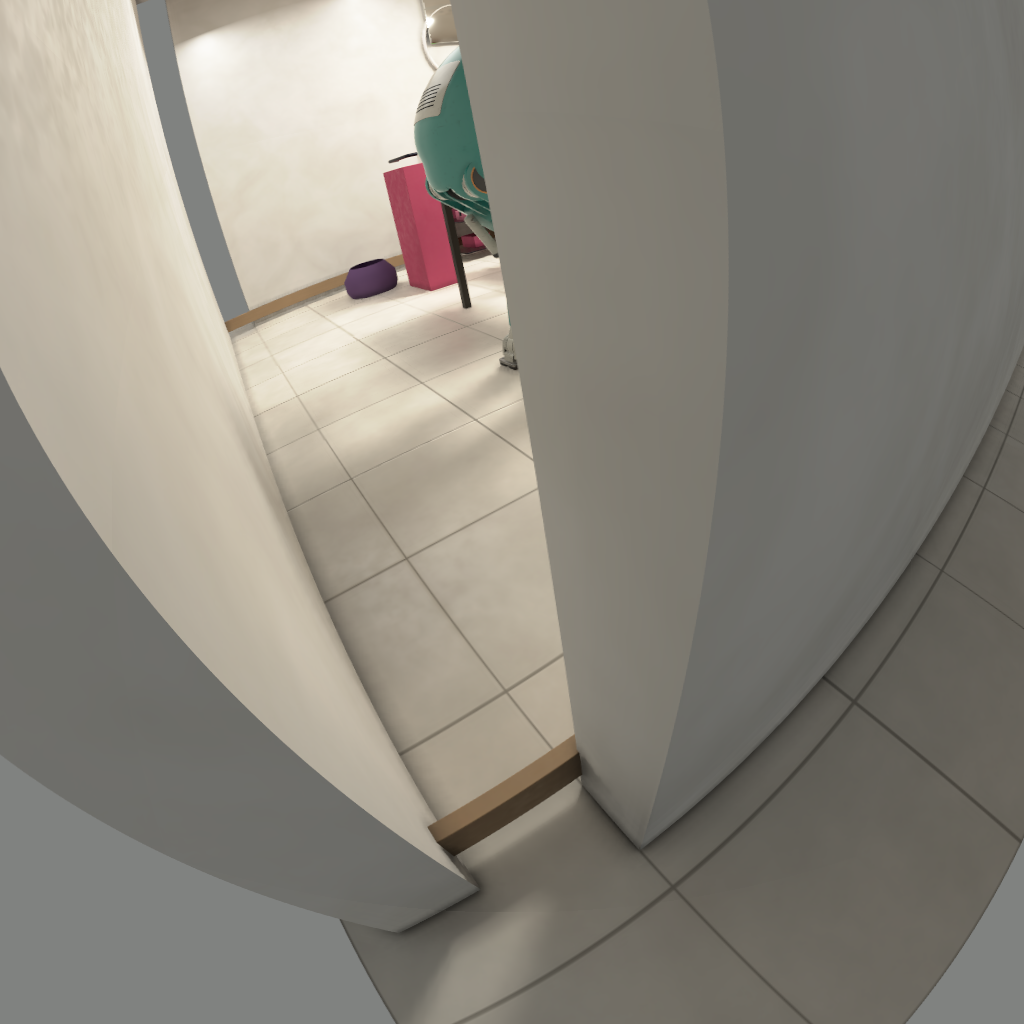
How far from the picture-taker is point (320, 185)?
9.470 ft

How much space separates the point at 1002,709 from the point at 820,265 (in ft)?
2.976

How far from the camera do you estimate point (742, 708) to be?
1.314ft

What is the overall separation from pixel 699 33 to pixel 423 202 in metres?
2.966

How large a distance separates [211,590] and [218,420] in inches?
19.15

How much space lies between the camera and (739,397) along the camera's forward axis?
0.514 feet

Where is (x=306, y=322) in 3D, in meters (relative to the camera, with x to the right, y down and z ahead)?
(-1.288, -1.187, 2.868)

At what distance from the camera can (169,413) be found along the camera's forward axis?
0.327m

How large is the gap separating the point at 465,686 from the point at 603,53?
2.690 ft

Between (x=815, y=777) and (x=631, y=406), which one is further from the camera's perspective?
(x=815, y=777)

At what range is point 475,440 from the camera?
54.58 inches

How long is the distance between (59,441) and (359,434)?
1463mm

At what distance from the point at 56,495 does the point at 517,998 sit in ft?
2.243

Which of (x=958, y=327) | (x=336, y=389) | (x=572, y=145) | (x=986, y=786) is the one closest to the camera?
(x=572, y=145)

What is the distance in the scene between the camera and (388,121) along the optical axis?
2861mm

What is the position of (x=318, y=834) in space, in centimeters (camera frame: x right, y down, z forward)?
(-13.4, 22.4, 28.7)

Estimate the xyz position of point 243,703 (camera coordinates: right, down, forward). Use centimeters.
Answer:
(-12.6, 9.0, 20.4)

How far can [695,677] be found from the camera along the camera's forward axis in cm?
26.9

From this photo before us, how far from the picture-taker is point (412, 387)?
1.740 m

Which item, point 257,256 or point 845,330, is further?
point 257,256

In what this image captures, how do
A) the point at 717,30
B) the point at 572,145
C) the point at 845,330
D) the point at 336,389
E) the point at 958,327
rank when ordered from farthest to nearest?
the point at 336,389 → the point at 958,327 → the point at 845,330 → the point at 572,145 → the point at 717,30

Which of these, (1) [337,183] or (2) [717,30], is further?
(1) [337,183]

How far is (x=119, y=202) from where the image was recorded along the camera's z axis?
34.0 centimetres
